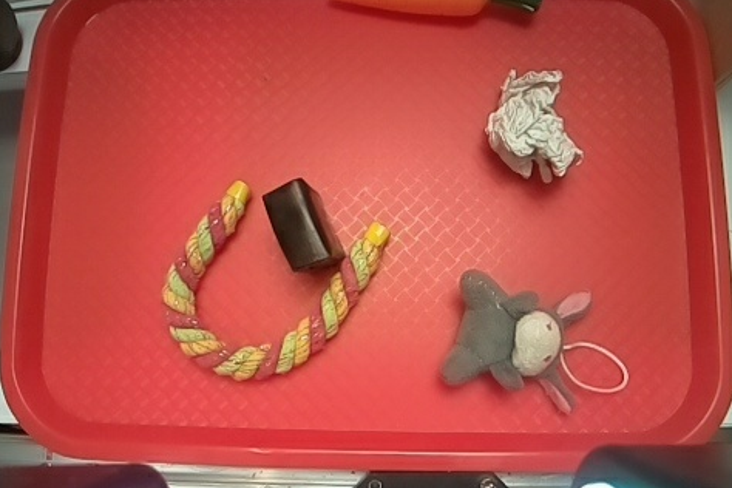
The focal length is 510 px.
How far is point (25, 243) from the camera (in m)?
0.28
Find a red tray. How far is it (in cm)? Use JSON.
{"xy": [119, 102], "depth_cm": 29.9}
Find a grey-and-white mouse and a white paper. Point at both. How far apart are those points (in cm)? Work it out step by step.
Grey-and-white mouse: pixel (515, 340), depth ~ 25.2 cm
White paper: pixel (530, 125), depth ~ 26.1 cm
Offset across the image ~ 11.1 cm
Depth offset = 26.1 - 25.2 = 0.9 cm
Straight-line distance = sqrt(offset across the image**2 + depth offset**2) = sqrt(11.1**2 + 0.9**2) = 11.1 cm
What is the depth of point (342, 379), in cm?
28.1
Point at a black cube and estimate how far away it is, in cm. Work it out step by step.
Pixel: (300, 221)
Edges: (282, 184), (320, 268)
Size in pixels = sqrt((320 - 282)**2 + (268 - 184)**2) = 92 px
True size ~ 4.5 cm
Distance = focal length * true size / size in pixels = 510 * 4.5 / 92 = 24.9 cm
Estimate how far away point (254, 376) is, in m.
0.28
